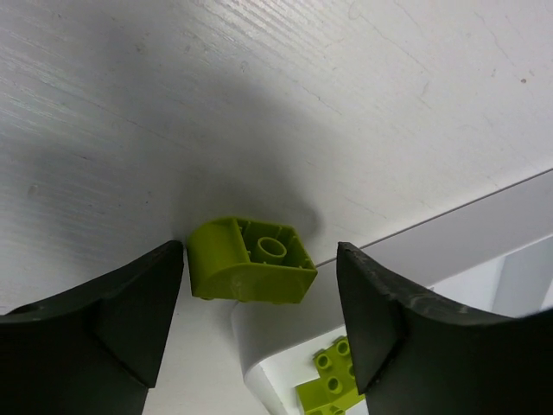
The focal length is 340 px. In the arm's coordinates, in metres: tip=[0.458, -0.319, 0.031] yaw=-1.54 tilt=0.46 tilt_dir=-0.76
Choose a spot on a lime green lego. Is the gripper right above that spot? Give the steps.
Lime green lego: pixel (243, 259)
Where the gripper would land: (257, 248)
Error right in the image ~ -0.010 m
Error up in the image ~ 0.007 m (as if seen from straight overhead; perspective puts the point's pixel below the landing spot)
Image right, in the arm's axes = (cos(yaw), sin(yaw)) = (cos(-1.54), sin(-1.54)) = (0.031, -1.000)
Image up, in the arm's axes = (-sin(yaw), cos(yaw)) = (1.000, 0.031)
Move = error right * image right + error up * image up = -0.010 * (0.031, -1.000) + 0.007 * (1.000, 0.031) = (0.007, 0.010) m
Target = tip + move = (0.458, -0.319) + (0.007, 0.010) = (0.465, -0.309) m
Length of the move = sqrt(0.007**2 + 0.010**2) = 0.012 m
Lined up (within 0.02 m)? 0.012 < 0.02, so yes
